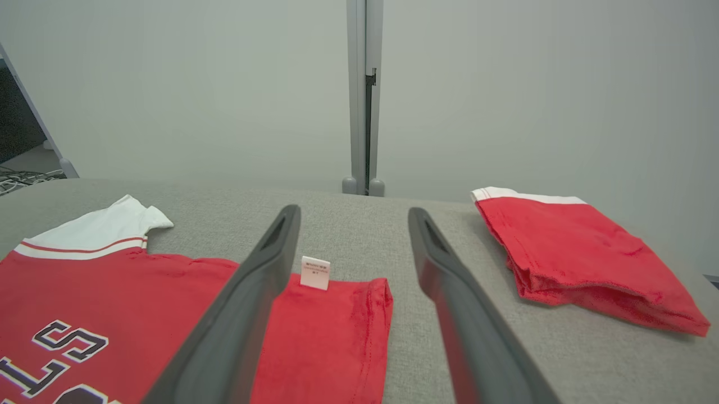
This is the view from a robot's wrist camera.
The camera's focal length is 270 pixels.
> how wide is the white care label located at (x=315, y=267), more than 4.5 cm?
Nope
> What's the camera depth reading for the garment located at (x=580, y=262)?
The camera is 23.3 cm from the garment located at (x=580, y=262).
